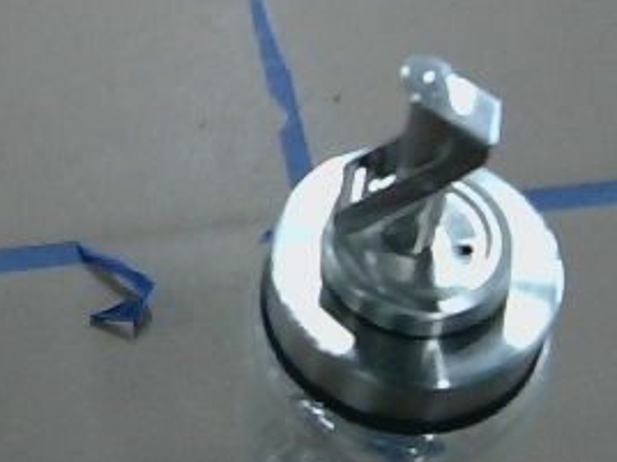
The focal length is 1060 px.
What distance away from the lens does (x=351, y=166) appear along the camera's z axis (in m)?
0.193

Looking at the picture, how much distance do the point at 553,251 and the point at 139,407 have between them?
0.607 feet

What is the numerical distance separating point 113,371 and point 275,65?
0.148 m

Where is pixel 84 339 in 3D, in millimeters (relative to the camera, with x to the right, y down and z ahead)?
(-76, 37, 359)

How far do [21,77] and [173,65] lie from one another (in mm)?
62

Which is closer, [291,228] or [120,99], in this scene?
[291,228]

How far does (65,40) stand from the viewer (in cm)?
43.0

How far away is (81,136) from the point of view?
15.90 inches

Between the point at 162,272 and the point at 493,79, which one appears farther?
the point at 493,79

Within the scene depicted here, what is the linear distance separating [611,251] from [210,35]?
17.5cm

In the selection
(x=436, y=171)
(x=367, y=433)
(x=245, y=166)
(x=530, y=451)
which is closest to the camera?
(x=436, y=171)

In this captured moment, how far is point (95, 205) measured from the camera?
38.8 centimetres

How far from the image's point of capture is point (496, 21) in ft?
1.495

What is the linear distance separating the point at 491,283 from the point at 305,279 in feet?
0.103

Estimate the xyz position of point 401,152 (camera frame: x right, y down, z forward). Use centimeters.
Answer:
(1.5, -1.3, 17.4)

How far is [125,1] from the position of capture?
44.5 centimetres

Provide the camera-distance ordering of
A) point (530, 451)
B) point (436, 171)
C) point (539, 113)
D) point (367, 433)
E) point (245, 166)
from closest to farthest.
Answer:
1. point (436, 171)
2. point (367, 433)
3. point (530, 451)
4. point (245, 166)
5. point (539, 113)

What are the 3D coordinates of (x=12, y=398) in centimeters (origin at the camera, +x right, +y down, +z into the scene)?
(-9.7, 5.6, 34.4)

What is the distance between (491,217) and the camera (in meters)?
0.194

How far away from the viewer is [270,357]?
20.4 cm

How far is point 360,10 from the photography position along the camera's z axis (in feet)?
1.485

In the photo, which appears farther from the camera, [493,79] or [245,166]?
[493,79]

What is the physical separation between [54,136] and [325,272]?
24.0 cm
